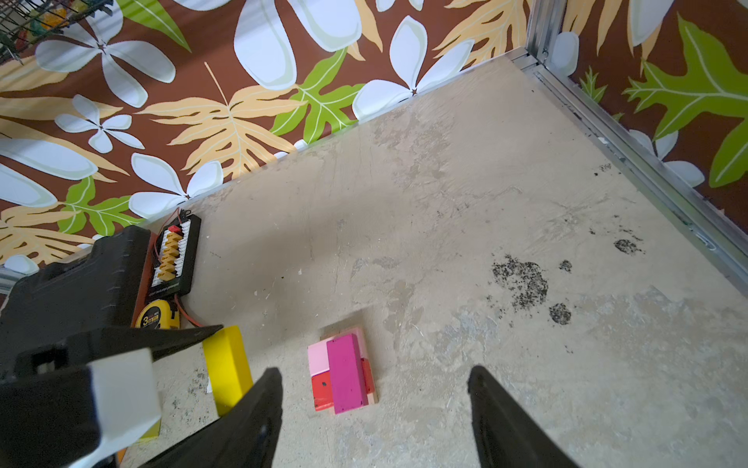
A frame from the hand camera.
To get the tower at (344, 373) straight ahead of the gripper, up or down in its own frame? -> down
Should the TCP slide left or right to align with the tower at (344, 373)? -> left
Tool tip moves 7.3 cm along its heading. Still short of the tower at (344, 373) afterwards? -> yes
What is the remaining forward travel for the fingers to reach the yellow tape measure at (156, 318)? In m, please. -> 0.226 m
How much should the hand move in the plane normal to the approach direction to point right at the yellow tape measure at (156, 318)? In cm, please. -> 30.7 cm to the left; 18.5 cm down
